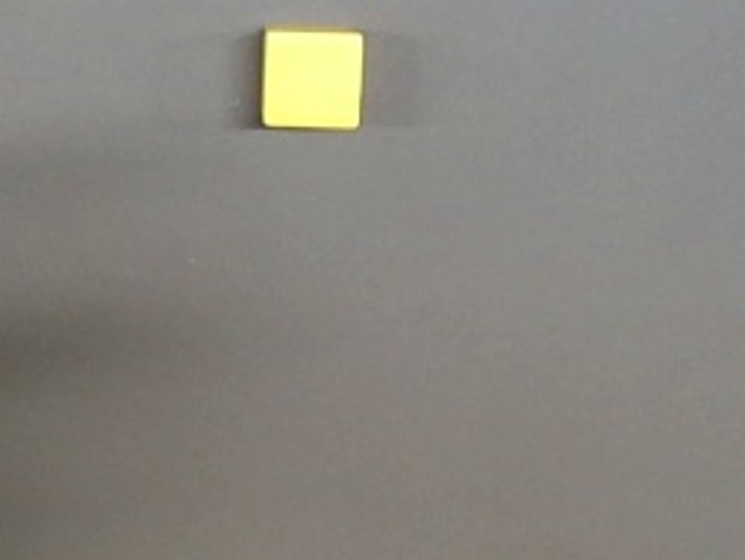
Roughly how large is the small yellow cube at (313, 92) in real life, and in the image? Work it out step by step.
True size ≈ 5.1 cm
Edge pixels: (313, 30), (313, 128)
Size in pixels = 128 − 30 = 98 px
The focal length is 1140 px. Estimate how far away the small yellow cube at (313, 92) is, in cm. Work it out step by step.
Depth = focal length × true size ÷ size in pixels = 1140 × 5.1 ÷ 98 = 59.3 cm
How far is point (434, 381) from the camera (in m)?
0.677
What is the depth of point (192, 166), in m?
0.650
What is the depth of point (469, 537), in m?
0.697
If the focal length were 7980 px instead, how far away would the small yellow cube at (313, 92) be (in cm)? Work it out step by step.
Depth = focal length × true size ÷ size in pixels = 7980 × 5.1 ÷ 98 = 415.3 cm
